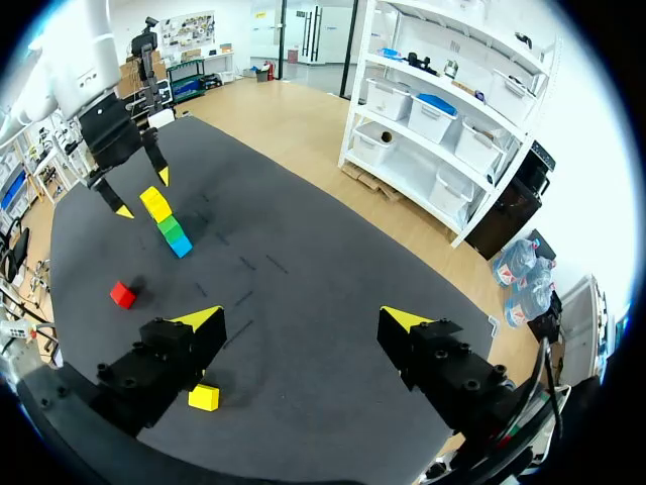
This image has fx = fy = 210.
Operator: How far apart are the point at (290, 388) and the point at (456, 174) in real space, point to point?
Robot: 64 inches
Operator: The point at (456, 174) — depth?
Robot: 48 inches
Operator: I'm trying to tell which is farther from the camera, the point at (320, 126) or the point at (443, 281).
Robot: The point at (320, 126)
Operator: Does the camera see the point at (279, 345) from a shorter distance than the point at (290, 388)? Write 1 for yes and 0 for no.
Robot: 0
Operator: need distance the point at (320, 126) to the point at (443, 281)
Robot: 86 inches
